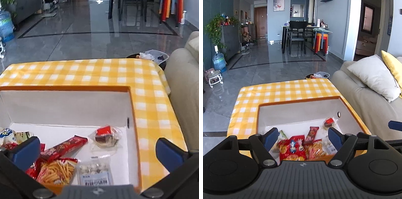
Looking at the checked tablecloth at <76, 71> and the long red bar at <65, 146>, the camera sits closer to the long red bar.
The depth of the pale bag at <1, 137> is 324 mm.
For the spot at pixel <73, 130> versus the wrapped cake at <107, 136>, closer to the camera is the wrapped cake at <107, 136>.
